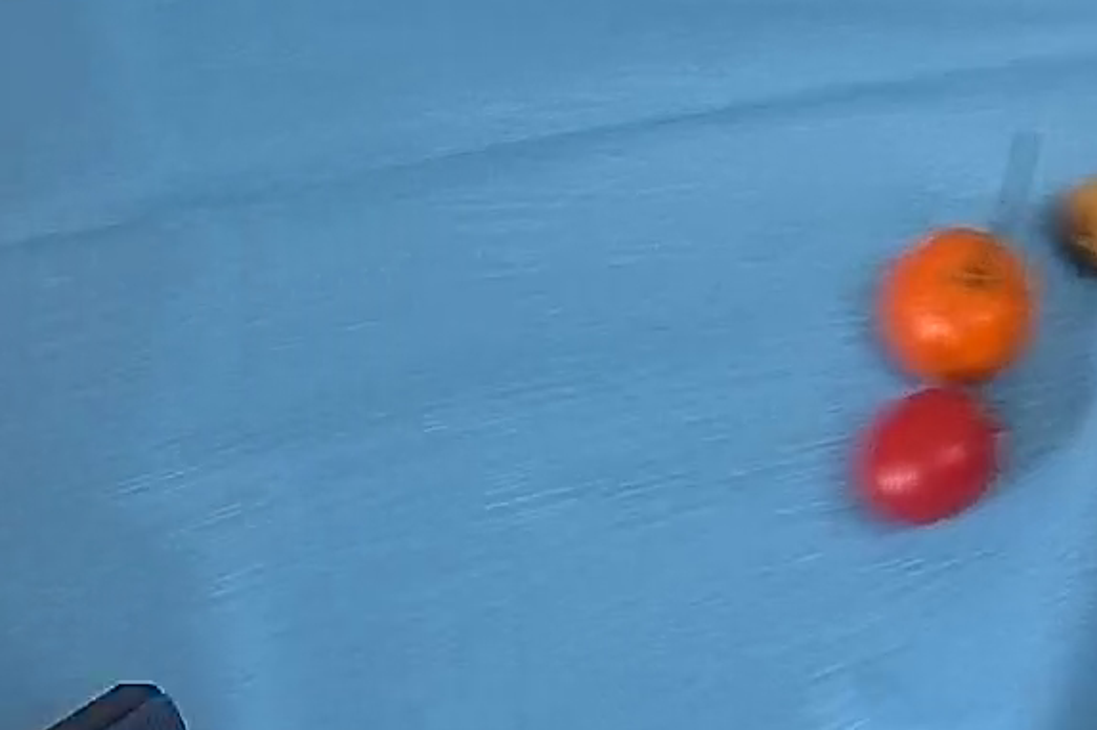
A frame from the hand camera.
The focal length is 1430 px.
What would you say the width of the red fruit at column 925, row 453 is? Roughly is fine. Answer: I'd say 3 cm.
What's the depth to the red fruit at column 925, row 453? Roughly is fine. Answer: It's roughly 30 cm from the lens.
